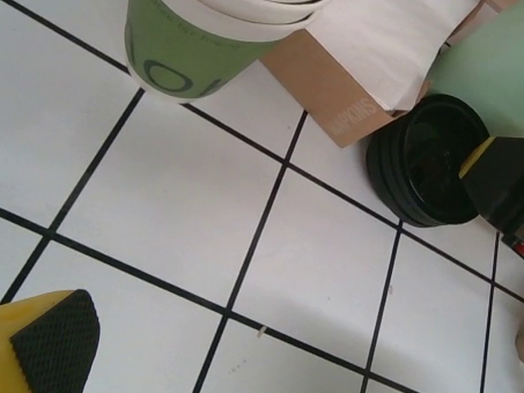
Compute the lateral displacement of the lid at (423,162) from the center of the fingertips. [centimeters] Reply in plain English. I'd say 7.8 centimeters to the right.
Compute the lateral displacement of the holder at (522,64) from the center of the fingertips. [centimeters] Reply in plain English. I'd say 14.3 centimeters to the right.
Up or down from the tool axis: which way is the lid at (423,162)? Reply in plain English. It's down.
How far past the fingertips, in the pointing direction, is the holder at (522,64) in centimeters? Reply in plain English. The holder at (522,64) is 24.0 centimeters ahead.
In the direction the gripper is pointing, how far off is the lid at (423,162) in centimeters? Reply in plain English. Close to 21.9 centimeters.
